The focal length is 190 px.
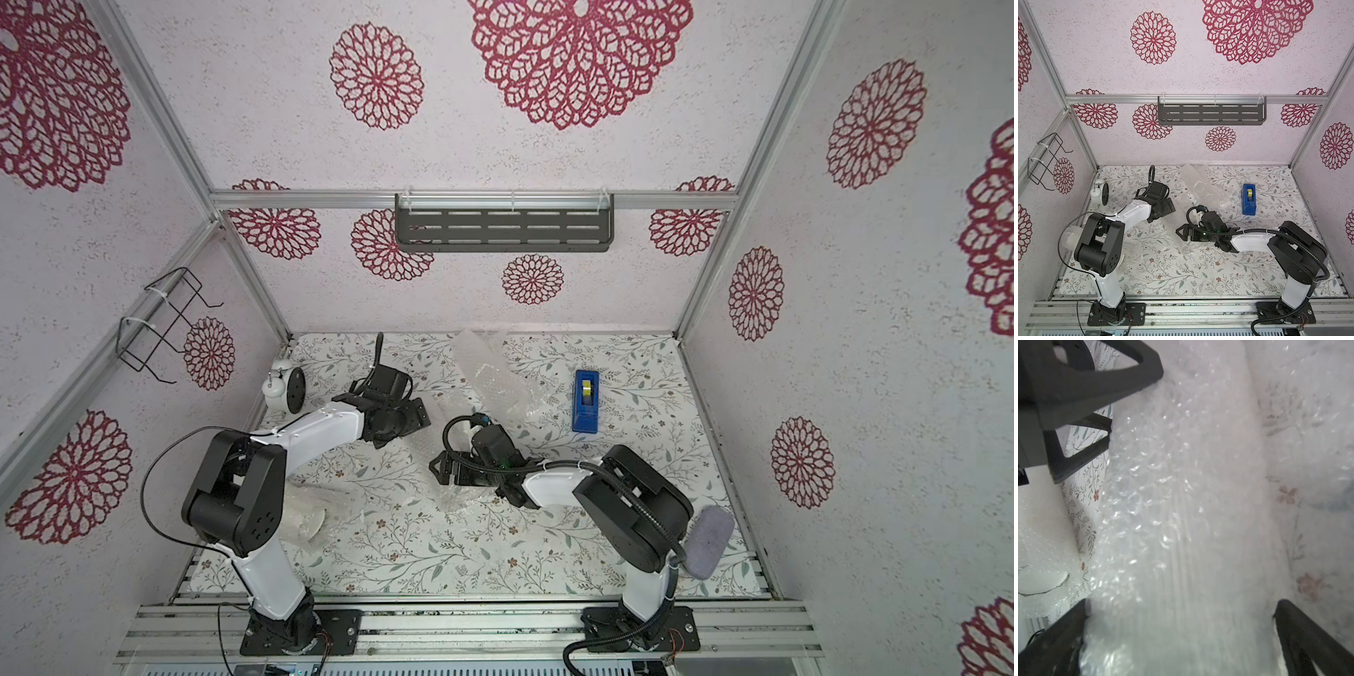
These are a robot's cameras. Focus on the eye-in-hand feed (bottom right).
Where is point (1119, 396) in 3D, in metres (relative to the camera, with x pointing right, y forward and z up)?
(-0.033, 0.091, 0.051)

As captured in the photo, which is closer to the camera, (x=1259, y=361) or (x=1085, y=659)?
(x=1085, y=659)

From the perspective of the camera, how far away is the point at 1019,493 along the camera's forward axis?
0.326 metres

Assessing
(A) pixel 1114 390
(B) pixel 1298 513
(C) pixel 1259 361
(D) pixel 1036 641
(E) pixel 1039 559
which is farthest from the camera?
(E) pixel 1039 559

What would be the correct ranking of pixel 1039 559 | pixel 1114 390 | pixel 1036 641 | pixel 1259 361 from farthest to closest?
pixel 1039 559 > pixel 1259 361 > pixel 1114 390 > pixel 1036 641

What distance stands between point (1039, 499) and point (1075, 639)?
0.339 meters

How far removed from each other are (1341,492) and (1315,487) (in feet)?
0.041

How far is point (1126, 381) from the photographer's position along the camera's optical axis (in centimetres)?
9.1

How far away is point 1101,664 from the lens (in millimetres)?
79

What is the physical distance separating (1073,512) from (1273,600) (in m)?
0.368

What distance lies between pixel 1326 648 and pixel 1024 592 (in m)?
0.357

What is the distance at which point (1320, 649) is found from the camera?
0.067 m

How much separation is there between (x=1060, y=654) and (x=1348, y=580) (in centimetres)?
13.3

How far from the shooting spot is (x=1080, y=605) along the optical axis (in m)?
0.087

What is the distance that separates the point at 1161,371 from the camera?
97 millimetres

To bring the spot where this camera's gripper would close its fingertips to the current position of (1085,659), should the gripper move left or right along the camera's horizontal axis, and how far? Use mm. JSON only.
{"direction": "left", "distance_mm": 44}

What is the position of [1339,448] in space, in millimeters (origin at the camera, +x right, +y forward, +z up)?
(87, 105, 31)

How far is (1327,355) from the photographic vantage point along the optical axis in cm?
11.6

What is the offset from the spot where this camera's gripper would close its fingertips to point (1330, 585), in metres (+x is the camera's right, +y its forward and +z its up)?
(0.076, 0.004, 0.011)

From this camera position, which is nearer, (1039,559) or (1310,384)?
(1310,384)

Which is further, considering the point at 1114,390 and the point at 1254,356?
the point at 1254,356

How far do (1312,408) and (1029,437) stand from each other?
0.159 m

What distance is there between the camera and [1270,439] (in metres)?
0.132

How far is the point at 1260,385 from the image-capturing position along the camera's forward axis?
0.468ft

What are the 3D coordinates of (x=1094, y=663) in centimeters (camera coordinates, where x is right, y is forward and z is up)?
(-3.8, 7.9, -6.1)

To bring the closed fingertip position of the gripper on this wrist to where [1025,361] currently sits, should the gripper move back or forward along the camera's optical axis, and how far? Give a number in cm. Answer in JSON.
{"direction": "back", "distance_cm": 2.8}

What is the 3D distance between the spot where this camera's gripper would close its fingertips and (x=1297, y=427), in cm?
12.4
